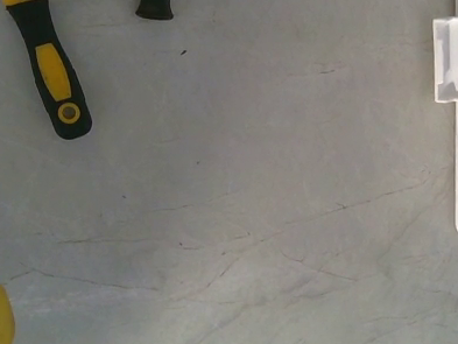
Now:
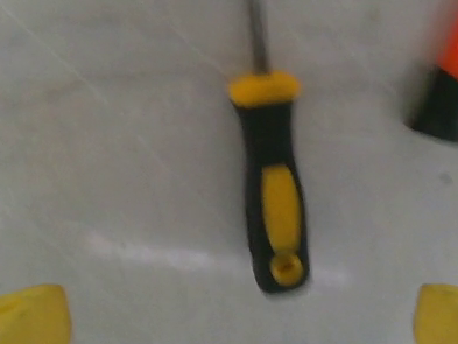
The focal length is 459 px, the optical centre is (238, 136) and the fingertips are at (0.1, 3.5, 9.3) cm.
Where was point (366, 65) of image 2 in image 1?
out of view
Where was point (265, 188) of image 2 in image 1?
[39, 59]
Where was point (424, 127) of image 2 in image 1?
[146, 11]
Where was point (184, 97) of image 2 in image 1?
out of view
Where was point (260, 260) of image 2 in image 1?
[53, 115]
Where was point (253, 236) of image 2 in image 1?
[44, 98]
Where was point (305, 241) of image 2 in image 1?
[81, 95]
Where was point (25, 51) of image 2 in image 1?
out of view
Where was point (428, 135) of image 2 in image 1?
[155, 20]
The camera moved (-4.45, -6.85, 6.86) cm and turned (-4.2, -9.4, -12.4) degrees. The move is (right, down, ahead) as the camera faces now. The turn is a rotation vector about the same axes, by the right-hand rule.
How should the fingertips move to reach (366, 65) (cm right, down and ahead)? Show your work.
In image 1: out of view, so can't triangulate
Estimated depth ≈ 12.3 cm
Right of the camera = (x − centre x) × depth / focal length = (366 − 238) × 12.3 / 459 = 3.4 cm
Down from the camera = (y − centre y) × depth / focal length = (65 − 136) × 12.3 / 459 = -1.9 cm
Offset = (right, down, depth) − fingertips = (3.4, -1.9, 12.3) − (0.1, 3.5, 9.3) = (3.3, -5.4, 3.0) cm
Between the fingers? no
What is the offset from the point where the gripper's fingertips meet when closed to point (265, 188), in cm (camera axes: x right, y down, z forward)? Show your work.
In image 1: (39, 59)
Lens distortion: small
Corrected for the turn = (39, 59) rotated by (4.2, 9.4, 12.4) degrees = (144, -3)
Shift in y = -3 − 188 = -191 px
Pixels from centre = -3 − 136 = -139 px
Depth = (focal length × move down − pixels from centre × move ahead) / shift = (459 × (-6.85) − (-139) × 6.86) / (-191) = (-3144.15 − (-953.54)) / (-191) = -2190.61 / (-191) = 11.5 cm
Right of the camera = (x − centre x) × depth / focal length = (265 − 238) × 11.5 / 459 = 0.7 cm
Down from the camera = (y − centre y) × depth / focal length = (188 − 136) × 11.5 / 459 = 1.3 cm
Offset = (right, down, depth) − fingertips = (0.7, 1.3, 11.5) − (0.1, 3.5, 9.3) = (0.6, -2.2, 2.2) cm
Between the fingers? no
